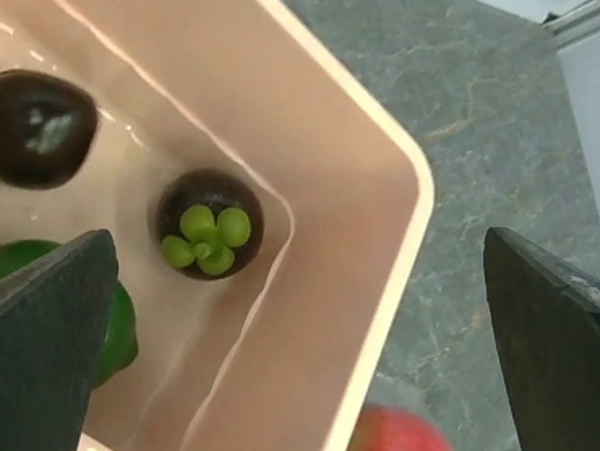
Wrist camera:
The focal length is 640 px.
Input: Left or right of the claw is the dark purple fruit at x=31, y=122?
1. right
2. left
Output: 2
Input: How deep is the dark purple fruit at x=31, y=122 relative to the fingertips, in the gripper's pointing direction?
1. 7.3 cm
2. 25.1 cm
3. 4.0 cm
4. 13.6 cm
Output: 4
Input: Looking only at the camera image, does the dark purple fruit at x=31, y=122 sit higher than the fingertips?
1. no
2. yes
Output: 2
